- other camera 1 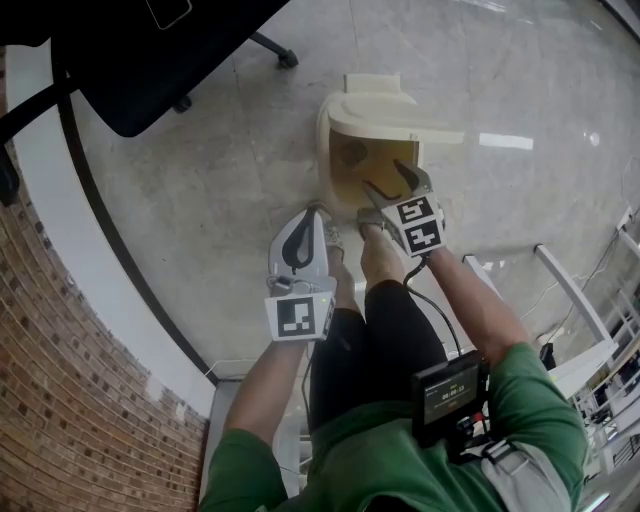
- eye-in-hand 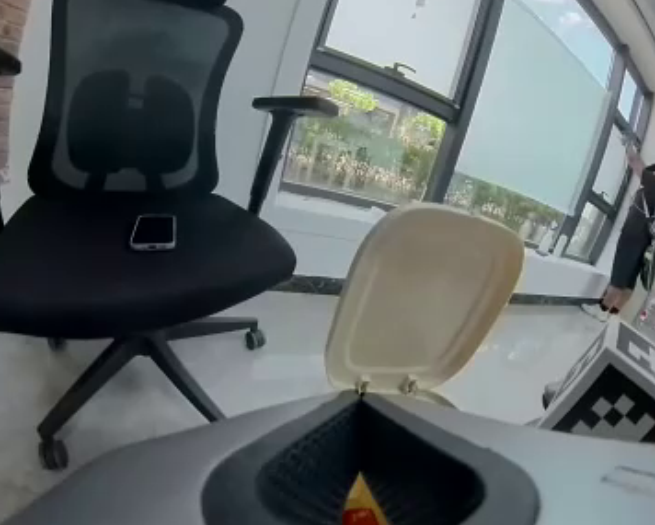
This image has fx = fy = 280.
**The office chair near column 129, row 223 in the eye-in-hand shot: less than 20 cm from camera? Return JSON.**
{"answer": false}

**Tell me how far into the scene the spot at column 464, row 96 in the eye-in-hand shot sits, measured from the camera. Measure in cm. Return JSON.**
{"answer_cm": 128.6}

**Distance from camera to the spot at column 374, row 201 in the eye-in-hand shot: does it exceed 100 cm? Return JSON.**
{"answer": true}

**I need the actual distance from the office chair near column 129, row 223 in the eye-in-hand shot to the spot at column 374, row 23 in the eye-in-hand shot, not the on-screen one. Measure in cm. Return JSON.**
{"answer_cm": 137.1}

